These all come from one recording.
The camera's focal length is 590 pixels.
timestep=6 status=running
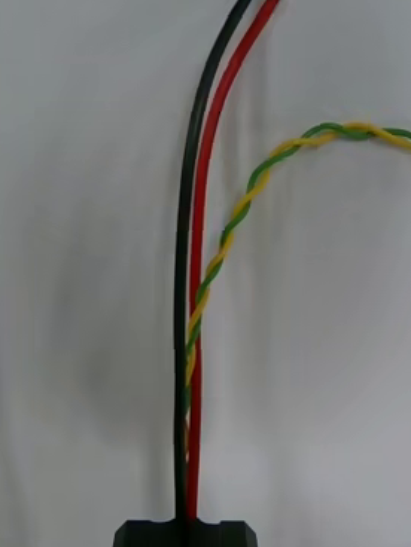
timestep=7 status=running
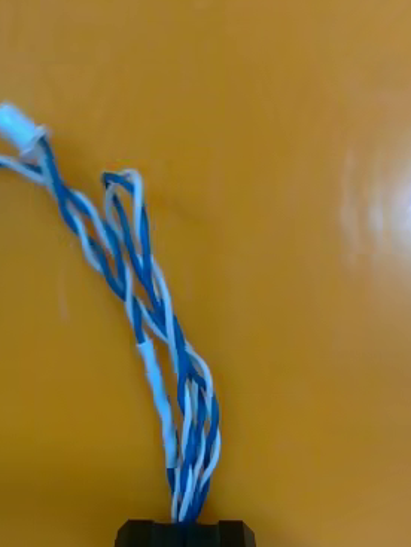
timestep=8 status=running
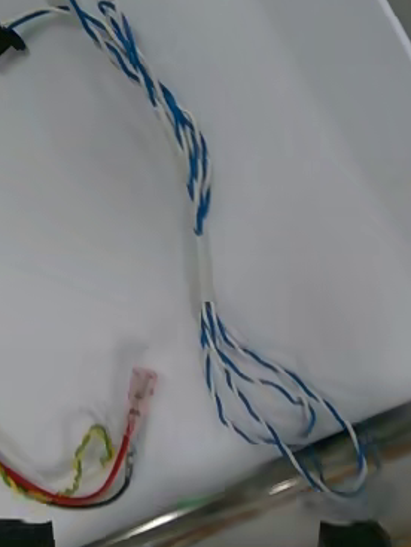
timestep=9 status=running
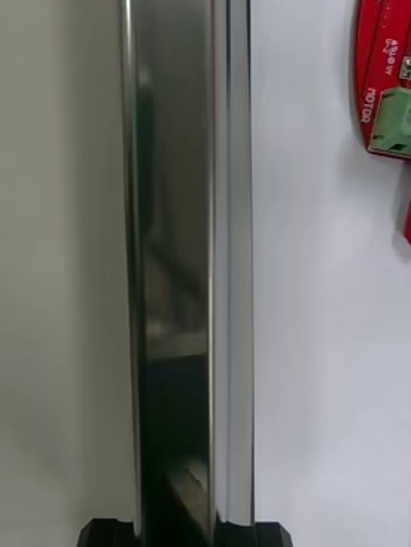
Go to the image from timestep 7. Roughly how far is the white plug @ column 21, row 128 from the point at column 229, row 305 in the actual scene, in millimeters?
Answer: I'd say 47 mm.
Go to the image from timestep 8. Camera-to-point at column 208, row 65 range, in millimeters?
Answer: It's roughly 152 mm from the lens.
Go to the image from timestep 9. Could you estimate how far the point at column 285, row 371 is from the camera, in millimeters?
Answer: It's about 117 mm away.
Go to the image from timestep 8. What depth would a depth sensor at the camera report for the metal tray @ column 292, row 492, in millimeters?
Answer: Roughly 191 mm.
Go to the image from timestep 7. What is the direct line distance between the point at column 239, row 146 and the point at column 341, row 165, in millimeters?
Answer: I get 18 mm.
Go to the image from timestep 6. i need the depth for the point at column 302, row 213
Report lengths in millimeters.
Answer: Close to 105 mm.
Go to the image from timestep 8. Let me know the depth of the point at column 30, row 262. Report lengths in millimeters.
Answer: About 177 mm from the camera.
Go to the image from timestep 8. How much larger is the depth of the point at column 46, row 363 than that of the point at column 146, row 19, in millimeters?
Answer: That's about 40 mm.
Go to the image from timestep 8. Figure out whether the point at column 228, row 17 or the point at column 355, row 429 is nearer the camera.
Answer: The point at column 228, row 17 is the nearer one.
